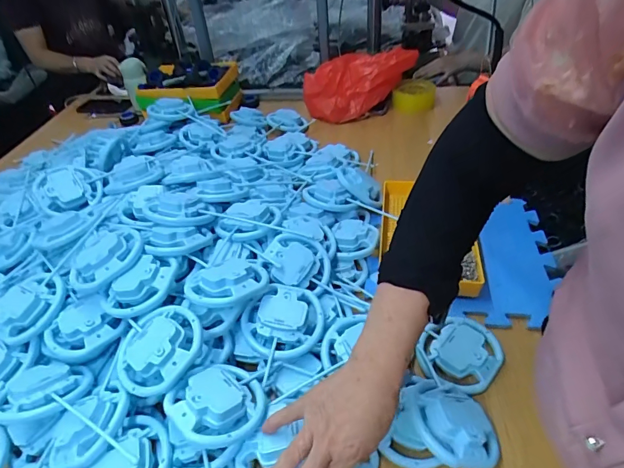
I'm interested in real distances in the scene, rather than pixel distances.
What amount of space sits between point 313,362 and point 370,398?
0.156 m

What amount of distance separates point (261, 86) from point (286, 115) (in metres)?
0.253

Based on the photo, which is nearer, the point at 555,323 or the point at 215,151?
the point at 555,323

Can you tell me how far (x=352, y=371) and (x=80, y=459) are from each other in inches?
11.62

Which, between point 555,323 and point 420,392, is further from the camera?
point 420,392

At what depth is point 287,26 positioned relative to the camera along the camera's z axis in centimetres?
150.4

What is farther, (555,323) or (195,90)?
(195,90)

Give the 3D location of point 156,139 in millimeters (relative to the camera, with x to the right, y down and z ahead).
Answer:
(-356, -217, 947)

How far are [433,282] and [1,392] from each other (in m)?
0.520

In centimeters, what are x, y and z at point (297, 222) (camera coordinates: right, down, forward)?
(-2.3, -1.9, 65.8)

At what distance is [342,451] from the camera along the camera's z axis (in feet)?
1.234

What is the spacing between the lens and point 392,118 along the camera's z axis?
118.7cm

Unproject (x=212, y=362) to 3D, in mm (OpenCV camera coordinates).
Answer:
(-123, 158, 510)

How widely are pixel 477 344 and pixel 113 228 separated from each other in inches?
22.01

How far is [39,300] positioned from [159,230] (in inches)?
6.96

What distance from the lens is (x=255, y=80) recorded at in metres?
1.339

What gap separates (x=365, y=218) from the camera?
0.788 meters

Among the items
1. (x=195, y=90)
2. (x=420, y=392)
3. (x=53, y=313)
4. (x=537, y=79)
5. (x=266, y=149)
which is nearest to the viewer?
(x=537, y=79)

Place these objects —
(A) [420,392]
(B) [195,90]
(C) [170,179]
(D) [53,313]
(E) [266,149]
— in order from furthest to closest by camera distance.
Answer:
(B) [195,90] > (E) [266,149] > (C) [170,179] > (D) [53,313] > (A) [420,392]

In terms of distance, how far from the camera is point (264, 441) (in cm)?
42.8

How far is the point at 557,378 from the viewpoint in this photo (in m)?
0.354

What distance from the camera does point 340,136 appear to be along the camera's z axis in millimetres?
1142

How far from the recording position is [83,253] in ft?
1.842
